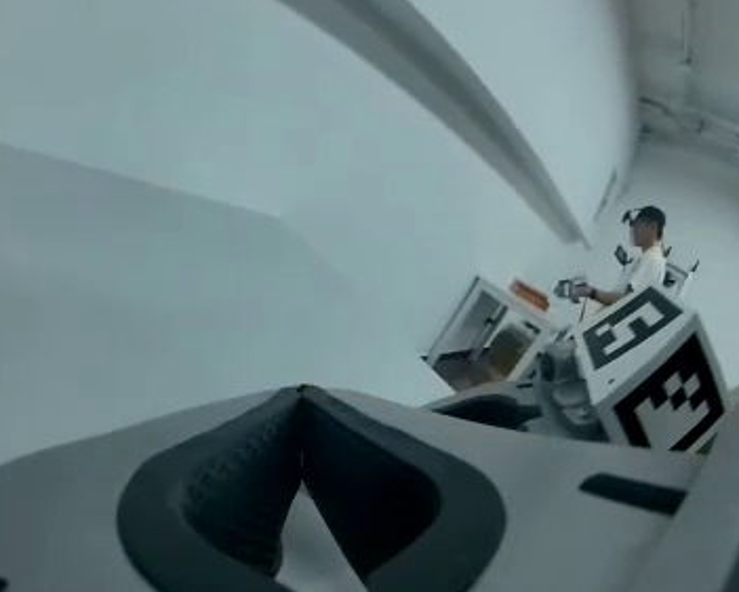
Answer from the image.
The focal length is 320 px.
Q1. What distance separates pixel column 274, row 89 from the camera, in cm? Leave out the unit.
A1. 74.4

Q2. Estimate the real-world distance between pixel column 443, row 1 and pixel column 453, row 215. In cm, please. Leave out the unit.
A2. 104.5

Q3. Which object, pixel column 438, row 148 or pixel column 453, row 215, has more distance to the camera?
A3. pixel column 453, row 215

Q4. How far does pixel column 234, row 268 lie from the point of view of this shot, in cm? Leave out the unit.
A4. 55.6

Q5. How far back from the lens is pixel column 443, row 1, in cm? Leave out the unit.
A5. 73.4

Q6. What's the spatial distance between pixel column 274, row 89 and pixel column 53, row 407, in cm? Leave out the unit.
A6. 88.8

Q7. What is the depth value of pixel column 53, row 407, in cm? Leave out the unit.
A7. 18.4

Q8. What's the camera depth reading for pixel column 182, row 298, in cm? Leave out the unit.
A8. 40.1

